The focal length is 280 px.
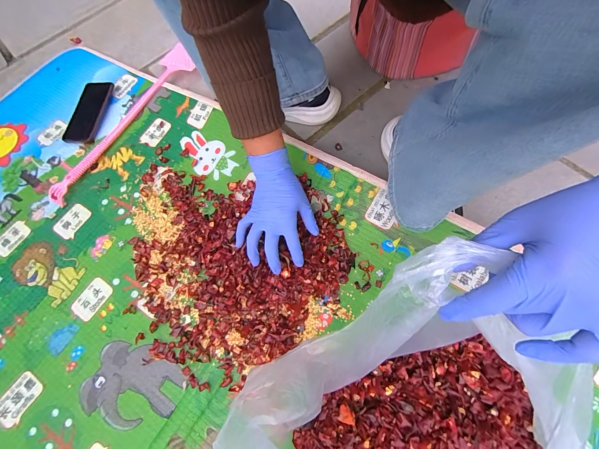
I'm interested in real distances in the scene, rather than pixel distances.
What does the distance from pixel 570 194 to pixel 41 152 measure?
35.01 inches

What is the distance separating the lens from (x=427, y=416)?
333 mm

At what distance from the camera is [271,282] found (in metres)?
0.454

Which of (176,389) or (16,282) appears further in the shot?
(16,282)

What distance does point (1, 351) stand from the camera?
0.462m

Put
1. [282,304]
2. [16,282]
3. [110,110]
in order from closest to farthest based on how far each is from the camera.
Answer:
[282,304] < [16,282] < [110,110]

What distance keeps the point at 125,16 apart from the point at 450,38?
2.903 feet

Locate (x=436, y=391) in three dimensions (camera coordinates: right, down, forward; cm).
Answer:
(17.0, 20.9, 34.3)

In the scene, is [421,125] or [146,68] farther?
[146,68]

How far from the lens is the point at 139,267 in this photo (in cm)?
49.6

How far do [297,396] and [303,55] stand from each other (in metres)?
0.525

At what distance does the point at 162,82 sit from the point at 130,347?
1.898 feet

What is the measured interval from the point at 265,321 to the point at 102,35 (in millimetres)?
925

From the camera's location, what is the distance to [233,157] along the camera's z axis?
1.839 ft

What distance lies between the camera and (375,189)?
478 mm

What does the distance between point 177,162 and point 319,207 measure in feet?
1.036

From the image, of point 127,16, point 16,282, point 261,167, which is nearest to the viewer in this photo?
point 261,167

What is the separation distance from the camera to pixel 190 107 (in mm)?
606

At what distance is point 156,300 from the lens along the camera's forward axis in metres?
0.474

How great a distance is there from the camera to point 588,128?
6.93 inches

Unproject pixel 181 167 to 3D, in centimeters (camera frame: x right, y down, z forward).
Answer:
(-24.5, -11.8, 57.1)

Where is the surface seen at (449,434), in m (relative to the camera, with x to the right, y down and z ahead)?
(0.177, 0.248, 0.325)
